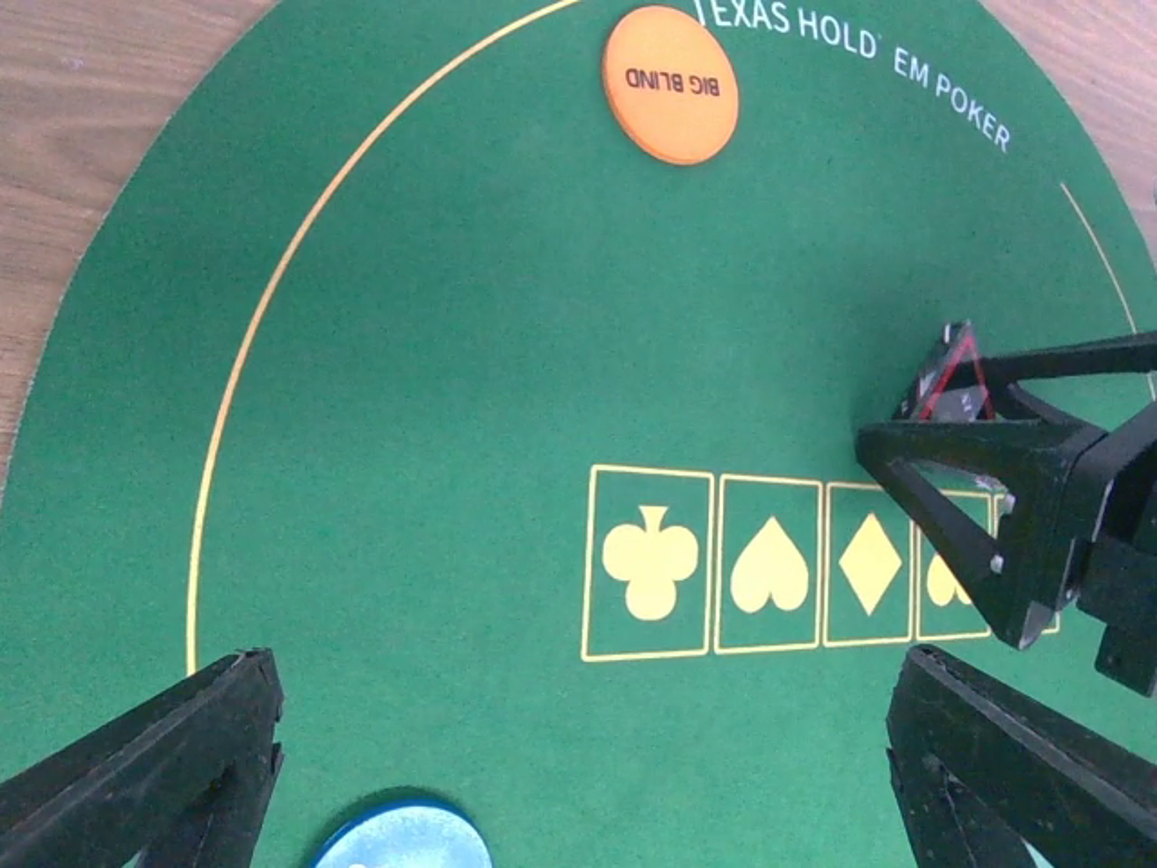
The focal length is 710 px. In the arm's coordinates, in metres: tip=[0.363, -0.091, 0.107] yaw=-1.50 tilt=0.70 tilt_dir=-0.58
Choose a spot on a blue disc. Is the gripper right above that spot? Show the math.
Blue disc: pixel (404, 832)
Going straight down, the gripper lands at: (413, 609)
Gap right in the image ≈ -0.003 m
Gap up in the image ≈ -0.053 m
Image right, in the arm's axes = (cos(yaw), sin(yaw)) = (cos(-1.50), sin(-1.50)) = (0.071, -0.997)
Image up, in the arm's axes = (-sin(yaw), cos(yaw)) = (0.997, 0.071)
Move = gap right · image right + gap up · image up = -0.003 · (0.071, -0.997) + (-0.053) · (0.997, 0.071) = (-0.053, -0.001) m
Target = tip + move = (0.363, -0.091) + (-0.053, -0.001) = (0.310, -0.092) m
Length of the move = √((-0.053)² + (-0.001)²) = 0.053 m
Lined up (within 0.02 m)? 0.053 ≥ 0.02, so no
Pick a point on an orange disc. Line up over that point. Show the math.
Orange disc: pixel (669, 76)
Going straight down, the gripper lands at: (413, 609)
Gap right in the image ≈ 0.076 m
Gap up in the image ≈ 0.158 m
Image right, in the arm's axes = (cos(yaw), sin(yaw)) = (cos(-1.50), sin(-1.50)) = (0.071, -0.997)
Image up, in the arm's axes = (-sin(yaw), cos(yaw)) = (0.997, 0.071)
Move = gap right · image right + gap up · image up = 0.076 · (0.071, -0.997) + 0.158 · (0.997, 0.071) = (0.163, -0.065) m
Target = tip + move = (0.363, -0.091) + (0.163, -0.065) = (0.526, -0.156) m
Length of the move = √(0.163² + (-0.065)²) = 0.175 m
Lined up to begin with (within 0.02 m)? 0.175 ≥ 0.02, so no
